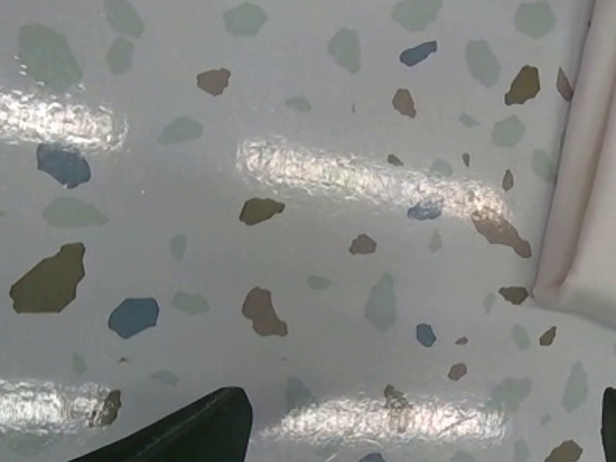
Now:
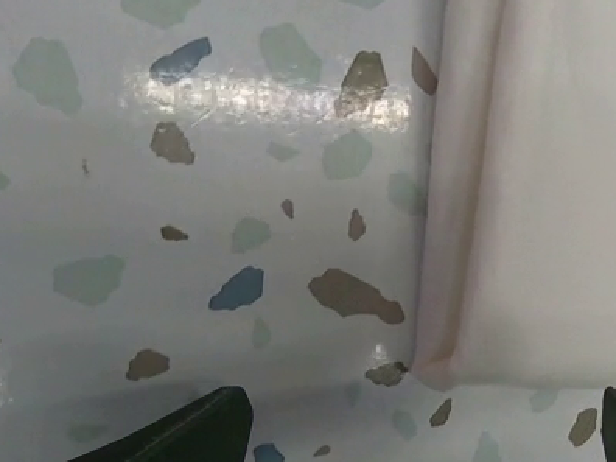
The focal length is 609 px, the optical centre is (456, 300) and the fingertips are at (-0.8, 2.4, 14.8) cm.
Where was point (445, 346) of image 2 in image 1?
[560, 275]
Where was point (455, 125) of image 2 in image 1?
[584, 119]
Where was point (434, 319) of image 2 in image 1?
[555, 253]
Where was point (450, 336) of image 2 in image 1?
[564, 269]
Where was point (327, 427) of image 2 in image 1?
[468, 322]
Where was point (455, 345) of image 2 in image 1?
[569, 272]
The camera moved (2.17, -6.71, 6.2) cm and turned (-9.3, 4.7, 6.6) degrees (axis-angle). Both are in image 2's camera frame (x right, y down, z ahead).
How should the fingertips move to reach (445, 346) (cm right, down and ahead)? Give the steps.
Match in image 1: (560, 275)
Lens distortion: small
Corrected for the turn = (560, 275) rotated by (9.3, -4.7, -6.6) degrees = (502, 166)
Parallax in y = 166 - 346 = -180 px
Pixels from centre = 166 - 300 = -134 px
Depth = (focal length · move down - pixels from centre · move ahead) / parallax = (609 · (-6.71) - (-134) · 6.2) / (-180) = (-4086.39 - (-830.8)) / (-180) = -3255.59 / (-180) = 18.1 cm
Right of the camera = (x - centre x) · depth / focal length = (445 - 456) · 18.1 / 609 = -0.3 cm
Down from the camera = (y - centre y) · depth / focal length = (346 - 300) · 18.1 / 609 = 1.4 cm
Offset = (right, down, depth) - fingertips = (-0.3, 1.4, 18.1) - (-0.8, 2.4, 14.8) = (0.5, -1.0, 3.3) cm
Between the fingers? no
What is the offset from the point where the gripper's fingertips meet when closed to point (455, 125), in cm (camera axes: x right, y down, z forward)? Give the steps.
Match in image 1: (584, 119)
Lens distortion: small
Corrected for the turn = (584, 119) rotated by (9.3, -4.7, -6.6) degrees = (511, -3)
Parallax in y = -3 - 125 = -128 px
Pixels from centre = -3 - 300 = -303 px
Depth = (focal length · move down - pixels from centre · move ahead) / parallax = (609 · (-6.71) - (-303) · 6.2) / (-128) = (-4086.39 - (-1878.6)) / (-128) = -2207.79 / (-128) = 17.2 cm
Right of the camera = (x - centre x) · depth / focal length = (455 - 456) · 17.2 / 609 = 0.0 cm
Down from the camera = (y - centre y) · depth / focal length = (125 - 300) · 17.2 / 609 = -4.9 cm
Offset = (right, down, depth) - fingertips = (0.0, -4.9, 17.2) - (-0.8, 2.4, 14.8) = (0.8, -7.3, 2.4) cm
Between the fingers? no
